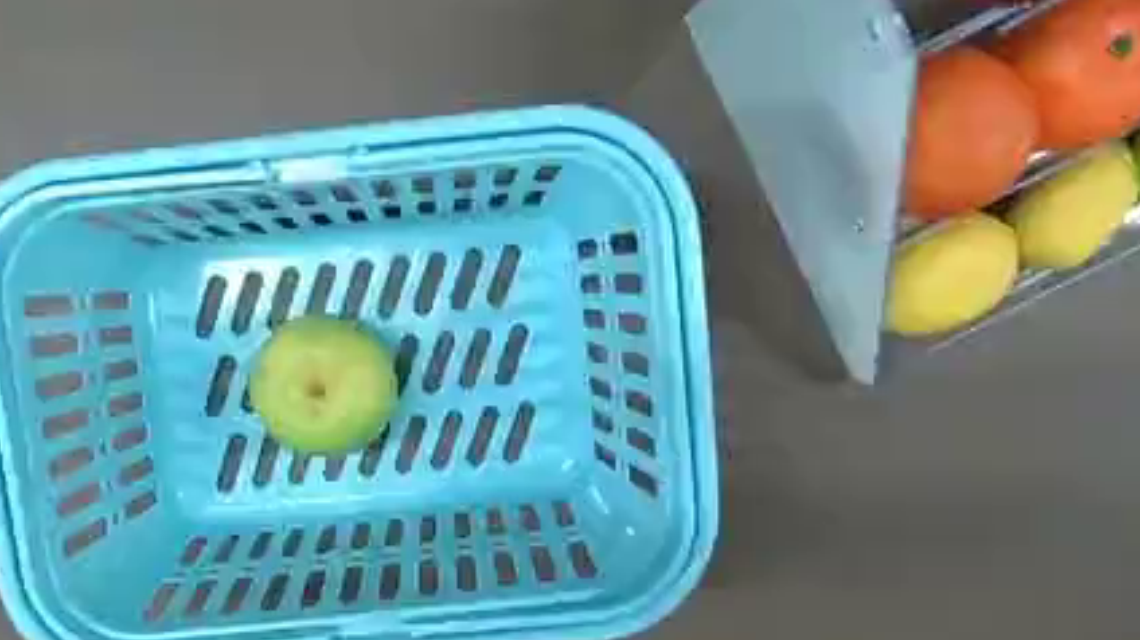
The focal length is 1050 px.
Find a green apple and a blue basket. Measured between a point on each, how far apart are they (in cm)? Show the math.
Green apple: at (321, 388), depth ≈ 56.1 cm
Blue basket: at (531, 509), depth ≈ 60.9 cm
Gap in the image plane ≈ 13.5 cm
Depth gap = 60.9 - 56.1 = 4.8 cm
Total distance = √(gap in the image plane² + depth gap²) = √(13.5² + 4.8²) = 14.3 cm
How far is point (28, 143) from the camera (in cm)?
60.9
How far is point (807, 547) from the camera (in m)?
0.643
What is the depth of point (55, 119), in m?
0.607
